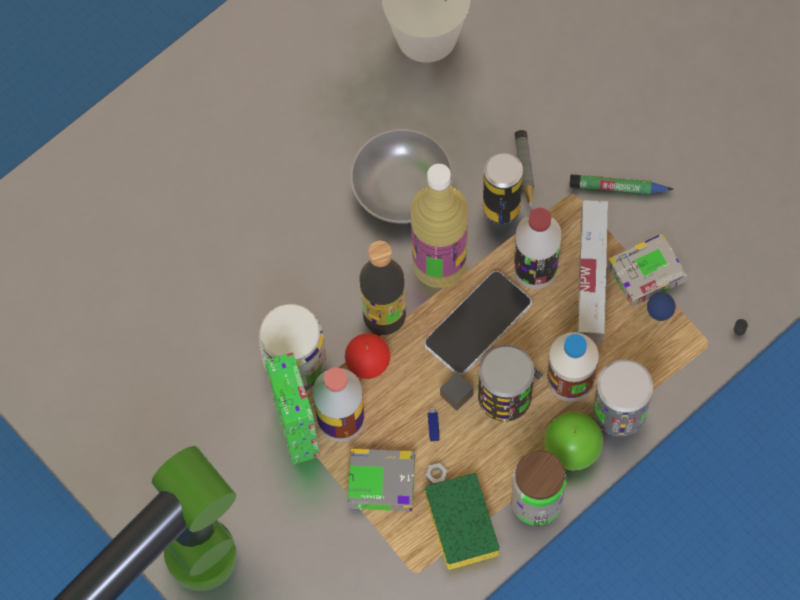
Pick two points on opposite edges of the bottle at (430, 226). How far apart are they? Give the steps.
Physical span ≈ 7.4 cm
Edges: (411, 226), (467, 226)
Span in pixels = 467 - 411 = 56 px
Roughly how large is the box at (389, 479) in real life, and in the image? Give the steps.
Physical span ≈ 8.6 cm
Edges: (349, 478), (413, 481)
Span in pixels = sqrt((413 - 349)^2 + (481 - 478)^2) = 64 px
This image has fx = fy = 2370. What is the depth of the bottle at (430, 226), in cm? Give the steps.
Depth = focal length * physical span / span in pixels = 2370 * 7.4 / 56 = 313.2 cm
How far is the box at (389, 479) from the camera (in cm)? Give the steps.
Depth = focal length * physical span / span in pixels = 2370 * 8.6 / 64 = 318.5 cm
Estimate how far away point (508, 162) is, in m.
3.239
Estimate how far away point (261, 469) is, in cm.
322.6
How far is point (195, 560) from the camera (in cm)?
303.8
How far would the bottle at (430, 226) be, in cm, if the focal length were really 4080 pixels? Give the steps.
Depth = focal length * physical span / span in pixels = 4080 * 7.4 / 56 = 539.1 cm
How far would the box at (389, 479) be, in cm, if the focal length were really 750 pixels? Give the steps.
Depth = focal length * physical span / span in pixels = 750 * 8.6 / 64 = 100.8 cm
